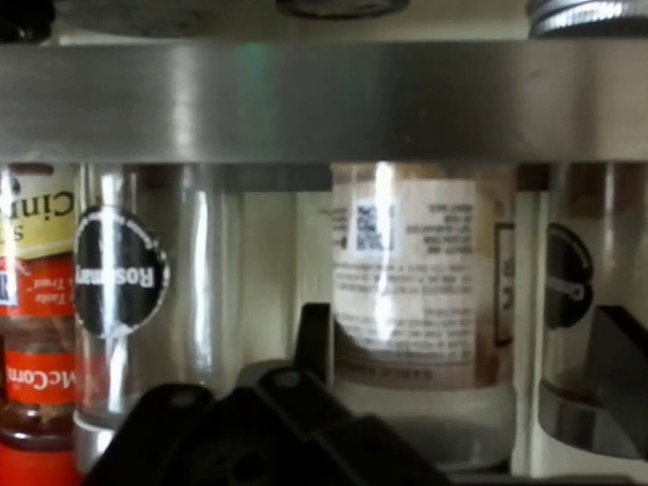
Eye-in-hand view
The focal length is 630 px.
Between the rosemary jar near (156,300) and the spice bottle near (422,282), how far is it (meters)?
0.062 meters
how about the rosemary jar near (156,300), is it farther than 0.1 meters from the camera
yes
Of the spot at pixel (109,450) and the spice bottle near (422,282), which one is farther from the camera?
the spice bottle near (422,282)
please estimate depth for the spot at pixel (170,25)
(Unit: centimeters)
19.8 centimeters
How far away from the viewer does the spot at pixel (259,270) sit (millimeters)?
219 millimeters
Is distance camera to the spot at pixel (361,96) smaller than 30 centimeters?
yes
